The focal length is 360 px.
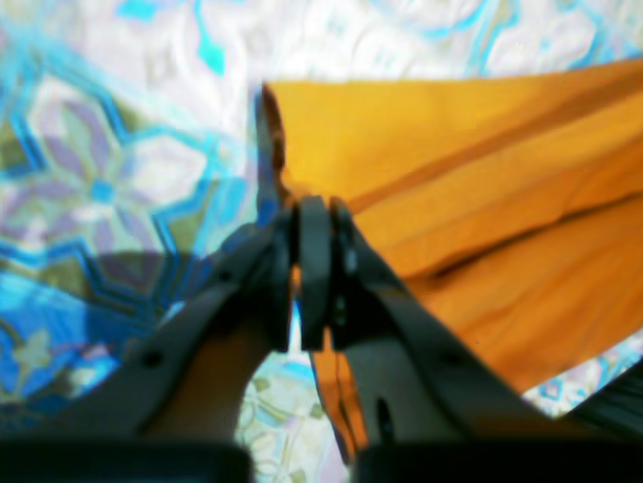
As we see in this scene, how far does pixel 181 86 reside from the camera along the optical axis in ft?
0.500

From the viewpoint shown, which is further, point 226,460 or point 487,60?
point 487,60

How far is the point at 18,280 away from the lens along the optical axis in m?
0.140

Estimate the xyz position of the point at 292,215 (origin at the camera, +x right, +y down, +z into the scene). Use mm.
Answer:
(-9, -8, 109)

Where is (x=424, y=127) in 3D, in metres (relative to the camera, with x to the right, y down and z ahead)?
(0.049, -0.055, 0.177)

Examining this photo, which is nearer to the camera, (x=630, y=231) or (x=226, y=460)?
(x=226, y=460)

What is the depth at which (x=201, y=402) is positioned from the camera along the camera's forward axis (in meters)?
0.068

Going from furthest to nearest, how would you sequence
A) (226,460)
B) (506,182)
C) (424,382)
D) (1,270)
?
(506,182) > (1,270) > (424,382) > (226,460)

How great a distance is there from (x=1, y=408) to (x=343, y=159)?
17.4 centimetres

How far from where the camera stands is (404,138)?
0.572 feet

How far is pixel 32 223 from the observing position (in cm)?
14.1

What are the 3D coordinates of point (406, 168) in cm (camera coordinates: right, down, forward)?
(4.1, -3.5, 17.7)

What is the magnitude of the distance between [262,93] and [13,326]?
0.140 m

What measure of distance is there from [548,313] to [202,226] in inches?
7.96

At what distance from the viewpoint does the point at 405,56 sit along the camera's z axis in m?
0.181

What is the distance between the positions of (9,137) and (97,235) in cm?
4.9

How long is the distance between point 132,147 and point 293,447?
158 millimetres

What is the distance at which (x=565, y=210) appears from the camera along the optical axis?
0.207 meters

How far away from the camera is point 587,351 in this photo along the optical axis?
0.229 m

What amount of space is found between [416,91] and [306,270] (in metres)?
0.126

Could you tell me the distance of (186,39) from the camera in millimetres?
152

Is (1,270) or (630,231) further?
(630,231)

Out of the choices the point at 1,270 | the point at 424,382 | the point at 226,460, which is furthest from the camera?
the point at 1,270
